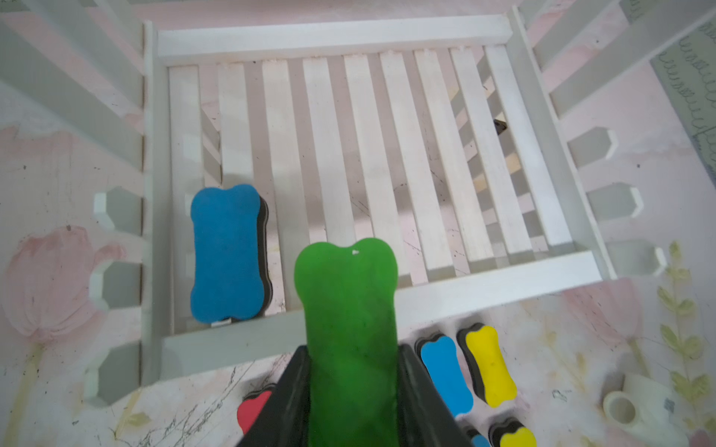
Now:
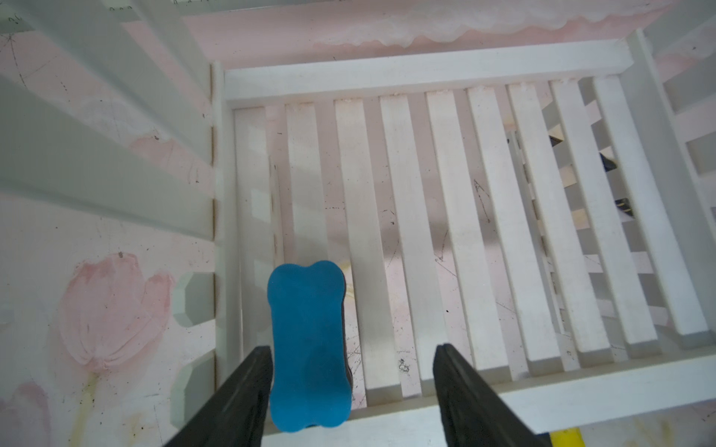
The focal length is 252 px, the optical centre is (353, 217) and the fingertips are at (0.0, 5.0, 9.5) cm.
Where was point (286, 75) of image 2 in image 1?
[215, 36]
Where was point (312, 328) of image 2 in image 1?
[230, 237]
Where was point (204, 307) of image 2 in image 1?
[130, 220]
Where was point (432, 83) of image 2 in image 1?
[346, 45]
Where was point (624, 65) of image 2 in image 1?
[505, 35]
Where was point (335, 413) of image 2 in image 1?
[248, 306]
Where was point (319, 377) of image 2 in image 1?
[234, 276]
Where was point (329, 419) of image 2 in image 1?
[242, 311]
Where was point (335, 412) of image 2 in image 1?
[247, 305]
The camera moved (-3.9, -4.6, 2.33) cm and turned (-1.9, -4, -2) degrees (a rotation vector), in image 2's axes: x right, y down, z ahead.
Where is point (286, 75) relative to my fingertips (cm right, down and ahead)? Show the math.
In image 1: (215, 36)
Lens distortion: small, but non-square pixels can throw off triangulation
Depth by eye: about 15.6 cm
Right of the camera: about -4.2 cm
Down from the camera: about -8.3 cm
Offset = (right, down, depth) - fingertips = (-4.2, -8.3, 15.6) - (0.0, 5.0, 9.5) = (-4.2, -13.3, 6.1) cm
Between the fingers? no
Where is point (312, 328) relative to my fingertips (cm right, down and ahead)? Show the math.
In image 1: (230, 237)
Lens distortion: small
Without the rotation = (230, 237) rotated by (1.9, 4, 2) degrees = (251, 224)
Disparity in y = 224 - 328 = -104 px
Pixels from centre = 224 - 217 = 7 px
Depth = (focal length * move down - pixels from centre * move ahead) / disparity = (252 * (-4.6) - 7 * 2.33) / (-104) = (-1159.2 - 16.31) / (-104) = -1175.51 / (-104) = 11.3 cm
Right of the camera: about -1.8 cm
Down from the camera: about 4.6 cm
Offset = (right, down, depth) - fingertips = (-1.8, 4.6, 11.3) - (0.0, 5.0, 9.5) = (-1.8, -0.4, 1.8) cm
Between the fingers? no
